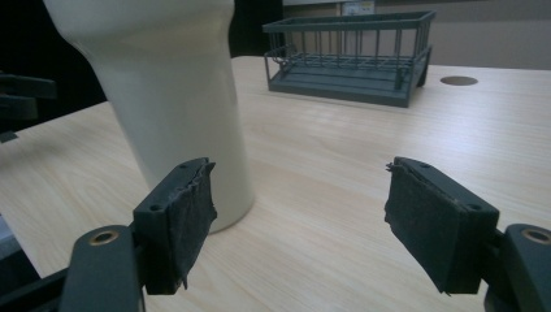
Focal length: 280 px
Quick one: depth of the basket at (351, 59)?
47.7 centimeters.
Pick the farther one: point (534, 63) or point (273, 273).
Point (534, 63).
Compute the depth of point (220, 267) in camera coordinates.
19.9 centimeters.
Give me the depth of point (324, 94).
44.0 centimeters.
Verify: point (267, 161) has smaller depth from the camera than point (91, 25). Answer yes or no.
No.
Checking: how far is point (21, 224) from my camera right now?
26.5 centimeters.
